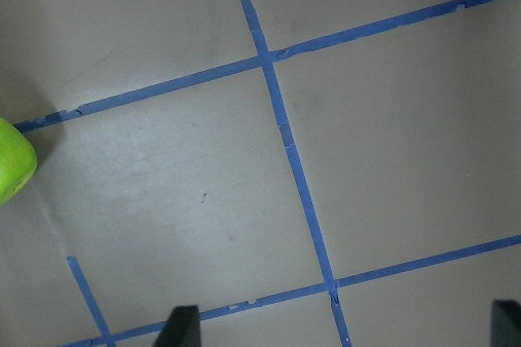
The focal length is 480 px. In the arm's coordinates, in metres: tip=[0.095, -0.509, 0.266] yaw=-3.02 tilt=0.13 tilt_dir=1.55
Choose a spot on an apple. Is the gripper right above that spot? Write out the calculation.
Apple: pixel (7, 162)
Spot straight below the gripper: (325, 130)
Offset right in the image ≈ -0.264 m
Offset up in the image ≈ -0.009 m
Image right, in the arm's axes = (cos(yaw), sin(yaw)) = (cos(-3.02), sin(-3.02)) = (-0.993, -0.121)
Image up, in the arm's axes = (-sin(yaw), cos(yaw)) = (0.121, -0.993)
Move = offset right * image right + offset up * image up = -0.264 * (-0.993, -0.121) + (-0.009) * (0.121, -0.993) = (0.261, 0.041) m
New position = tip + move = (0.095, -0.509) + (0.261, 0.041) = (0.356, -0.468) m
Distance to move = sqrt(0.261^2 + 0.041^2) = 0.264 m
Lined up (within 0.02 m)? 0.264 >= 0.02, so no
